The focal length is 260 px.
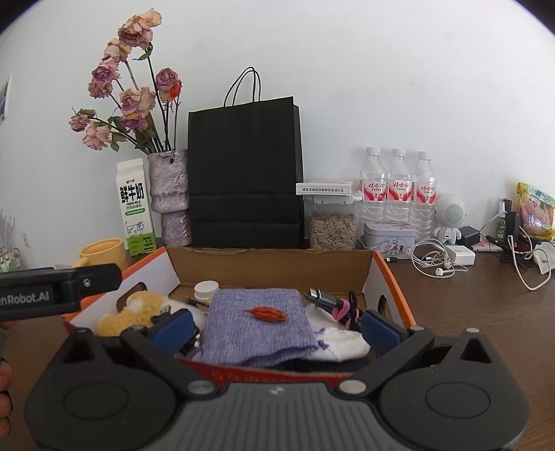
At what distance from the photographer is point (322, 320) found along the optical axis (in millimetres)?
240

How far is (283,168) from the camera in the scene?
49.8 cm

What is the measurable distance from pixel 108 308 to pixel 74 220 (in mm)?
884

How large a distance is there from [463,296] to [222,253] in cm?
39.0

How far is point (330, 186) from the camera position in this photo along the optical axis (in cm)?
43.4

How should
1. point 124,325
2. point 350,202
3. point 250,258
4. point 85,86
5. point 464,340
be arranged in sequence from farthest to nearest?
point 85,86 > point 350,202 > point 250,258 > point 124,325 > point 464,340

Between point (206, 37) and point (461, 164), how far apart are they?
0.764m

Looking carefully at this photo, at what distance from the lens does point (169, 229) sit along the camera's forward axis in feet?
1.992

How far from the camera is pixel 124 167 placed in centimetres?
52.4

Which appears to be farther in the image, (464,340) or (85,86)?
(85,86)

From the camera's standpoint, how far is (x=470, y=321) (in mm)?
270

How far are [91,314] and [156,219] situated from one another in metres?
0.458

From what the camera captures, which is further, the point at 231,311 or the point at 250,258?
the point at 250,258

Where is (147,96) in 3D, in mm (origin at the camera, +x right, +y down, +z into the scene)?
(-275, -323, 421)

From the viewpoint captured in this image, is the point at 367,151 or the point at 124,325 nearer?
the point at 124,325

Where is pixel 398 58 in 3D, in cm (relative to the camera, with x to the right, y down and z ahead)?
(29.5, -47.3, 45.0)

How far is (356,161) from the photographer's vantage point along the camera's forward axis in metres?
0.569

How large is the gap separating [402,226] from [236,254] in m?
0.348

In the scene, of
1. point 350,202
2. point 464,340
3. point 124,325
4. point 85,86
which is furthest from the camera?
point 85,86

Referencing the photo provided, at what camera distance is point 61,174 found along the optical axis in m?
0.773

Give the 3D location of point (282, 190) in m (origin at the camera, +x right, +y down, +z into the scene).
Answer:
(0.010, -0.120, 0.513)

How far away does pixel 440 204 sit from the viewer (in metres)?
0.510

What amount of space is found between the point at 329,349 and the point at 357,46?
658mm
